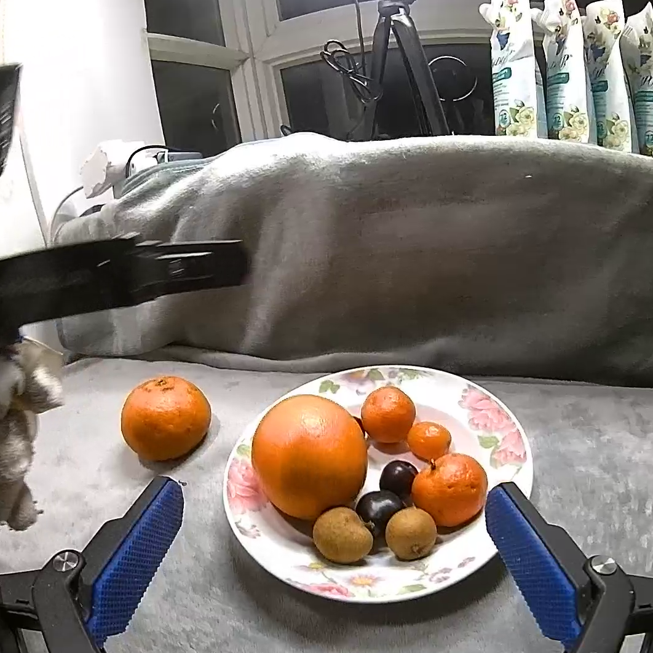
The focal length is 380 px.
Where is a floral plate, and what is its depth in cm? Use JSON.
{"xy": [484, 430], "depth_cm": 22.3}
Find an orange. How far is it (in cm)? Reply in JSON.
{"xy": [306, 447], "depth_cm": 18.5}
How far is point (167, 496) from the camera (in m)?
0.100
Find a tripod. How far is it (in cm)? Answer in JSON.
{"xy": [433, 111], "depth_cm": 27.8}
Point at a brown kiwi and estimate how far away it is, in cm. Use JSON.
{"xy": [340, 536], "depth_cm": 16.7}
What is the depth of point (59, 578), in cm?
5.8
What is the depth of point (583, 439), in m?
0.221
